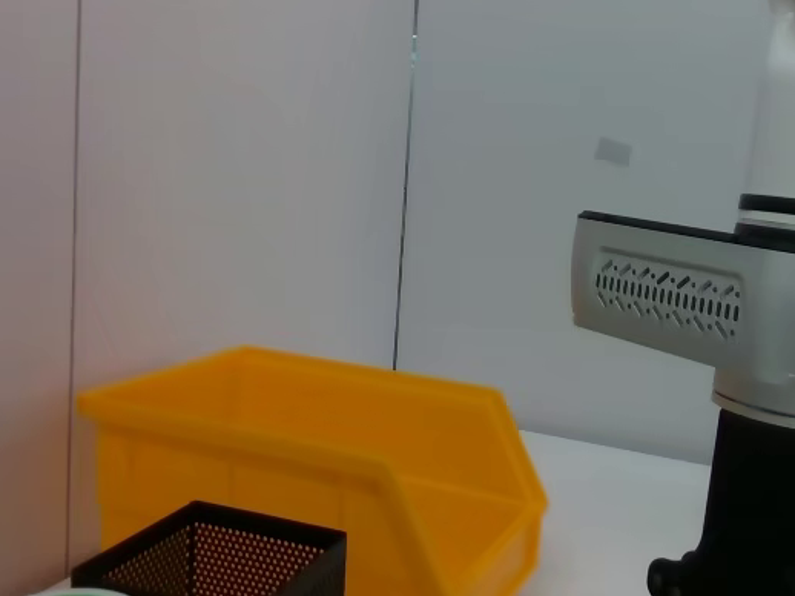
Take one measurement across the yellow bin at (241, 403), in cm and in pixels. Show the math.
True size ≈ 23.8 cm
Edge pixels: (98, 439), (541, 516)
Apparent size = √((541 - 98)² + (516 - 439)²) = 450 px
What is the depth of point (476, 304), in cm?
88.2
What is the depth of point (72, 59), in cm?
51.3
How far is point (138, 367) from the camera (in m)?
0.586
